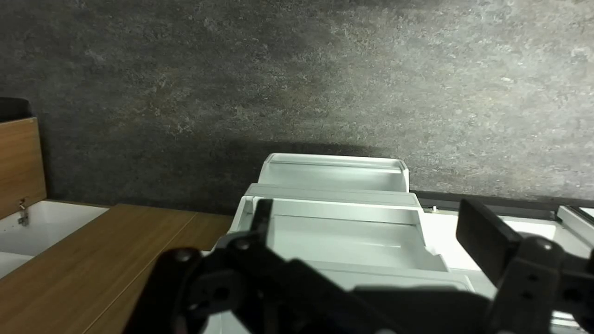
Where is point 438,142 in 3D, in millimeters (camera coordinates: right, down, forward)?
(537, -98, 1300)

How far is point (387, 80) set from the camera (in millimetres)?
1278

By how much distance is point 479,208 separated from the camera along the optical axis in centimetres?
14.2

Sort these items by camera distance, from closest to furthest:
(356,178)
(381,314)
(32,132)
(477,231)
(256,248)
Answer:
(381,314), (256,248), (477,231), (356,178), (32,132)

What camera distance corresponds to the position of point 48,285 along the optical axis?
39.13 inches

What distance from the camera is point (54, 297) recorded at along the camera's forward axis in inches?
37.20

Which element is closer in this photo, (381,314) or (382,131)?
(381,314)

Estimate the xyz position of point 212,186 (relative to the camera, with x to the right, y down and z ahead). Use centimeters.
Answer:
(-39.0, 8.5, 155.3)

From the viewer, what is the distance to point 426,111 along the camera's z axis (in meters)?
1.278

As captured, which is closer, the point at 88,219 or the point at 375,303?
the point at 375,303

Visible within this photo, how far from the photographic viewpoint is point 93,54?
1.423 meters

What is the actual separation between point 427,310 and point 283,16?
133.7 centimetres

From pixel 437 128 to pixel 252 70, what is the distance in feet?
2.467

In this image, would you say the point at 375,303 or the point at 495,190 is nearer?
the point at 375,303

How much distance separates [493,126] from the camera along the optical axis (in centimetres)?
123.9

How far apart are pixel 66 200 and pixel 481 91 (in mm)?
1883

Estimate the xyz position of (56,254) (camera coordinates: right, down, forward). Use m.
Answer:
(-0.820, 0.297, 1.157)

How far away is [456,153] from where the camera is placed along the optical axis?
129.6 cm

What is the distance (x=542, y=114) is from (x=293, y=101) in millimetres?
898

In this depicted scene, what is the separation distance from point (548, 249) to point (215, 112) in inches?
55.93

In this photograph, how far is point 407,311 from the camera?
8.7 cm

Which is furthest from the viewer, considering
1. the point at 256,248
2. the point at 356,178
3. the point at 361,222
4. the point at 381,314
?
the point at 356,178

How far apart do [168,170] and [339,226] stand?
98.8cm
